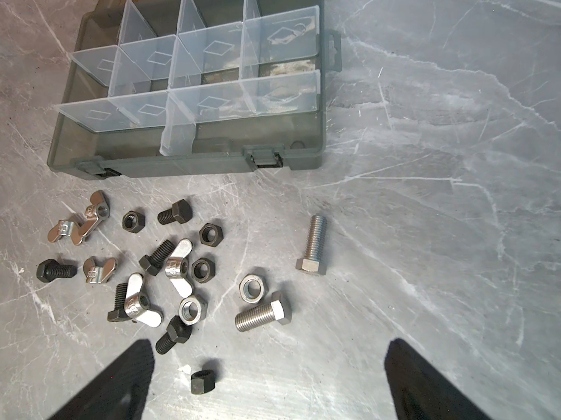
Prompt: Distance between the spot at 393,7 and the black nut at pixel 203,381 please
Give it in inches. No need to be exact. Digits only.
Response: 16

Prompt: Do you think the spot at 112,193 or the spot at 224,393 is closer to the camera?
Response: spot at 224,393

Prompt: Compute the depth of the black nut at pixel 203,381 in camera coordinates. Give it in inches. No need to be exact. Digits only.
Response: 9

Prompt: Can you tell how far the spot at 289,369 is from the camera? Give it in inches. No need to be exact. Digits only.
Response: 9

Prompt: Next, the distance between the spot at 47,200 and the spot at 224,393. Give it in inches. No need to be exact. Digits only.
Response: 12

Prompt: What is the depth value of the spot at 76,386? Give it in inches. No need to be exact. Digits only.
Response: 10

